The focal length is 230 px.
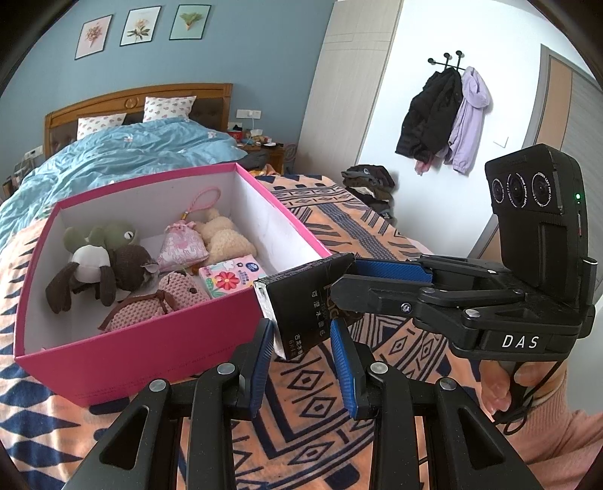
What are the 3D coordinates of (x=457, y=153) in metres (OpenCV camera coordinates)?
(0.879, -0.641, 0.997)

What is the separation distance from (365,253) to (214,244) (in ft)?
0.83

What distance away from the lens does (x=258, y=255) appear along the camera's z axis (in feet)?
1.05

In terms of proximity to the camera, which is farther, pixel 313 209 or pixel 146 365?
pixel 313 209

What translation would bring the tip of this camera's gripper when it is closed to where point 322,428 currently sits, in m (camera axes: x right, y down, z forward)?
(0.018, 0.117, 0.048)

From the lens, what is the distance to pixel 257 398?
74 mm

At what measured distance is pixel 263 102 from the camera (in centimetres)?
175.2

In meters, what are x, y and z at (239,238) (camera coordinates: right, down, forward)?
(-0.082, -0.036, 0.292)

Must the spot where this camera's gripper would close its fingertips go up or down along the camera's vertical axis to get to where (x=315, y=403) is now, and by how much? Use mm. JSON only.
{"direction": "down", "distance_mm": 99}

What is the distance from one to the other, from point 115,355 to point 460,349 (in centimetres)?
19.4

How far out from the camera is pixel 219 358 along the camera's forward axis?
193mm

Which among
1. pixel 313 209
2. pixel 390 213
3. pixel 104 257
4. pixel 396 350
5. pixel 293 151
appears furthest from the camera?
pixel 293 151

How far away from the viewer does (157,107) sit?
1142mm

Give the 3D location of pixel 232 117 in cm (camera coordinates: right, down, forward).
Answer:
(-63.5, -134.4, 171.8)

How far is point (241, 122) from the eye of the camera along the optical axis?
1798 millimetres

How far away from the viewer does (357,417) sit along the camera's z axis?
0.209 feet

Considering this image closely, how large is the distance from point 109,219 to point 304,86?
7.711ft

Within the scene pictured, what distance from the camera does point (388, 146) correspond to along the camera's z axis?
4.785 ft

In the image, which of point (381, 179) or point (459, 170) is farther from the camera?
point (381, 179)

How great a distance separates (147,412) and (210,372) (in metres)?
0.03

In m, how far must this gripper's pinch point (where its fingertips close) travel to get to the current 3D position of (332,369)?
0.13

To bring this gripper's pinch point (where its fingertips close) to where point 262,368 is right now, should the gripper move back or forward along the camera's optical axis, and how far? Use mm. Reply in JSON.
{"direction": "back", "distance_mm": 43}

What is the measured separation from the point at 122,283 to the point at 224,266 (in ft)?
0.41

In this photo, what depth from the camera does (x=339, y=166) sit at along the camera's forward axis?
190.1cm

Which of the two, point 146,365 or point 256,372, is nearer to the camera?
point 256,372

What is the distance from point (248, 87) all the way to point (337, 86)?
79.5 cm

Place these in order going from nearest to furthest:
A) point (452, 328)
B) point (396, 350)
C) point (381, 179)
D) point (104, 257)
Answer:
point (452, 328), point (104, 257), point (396, 350), point (381, 179)
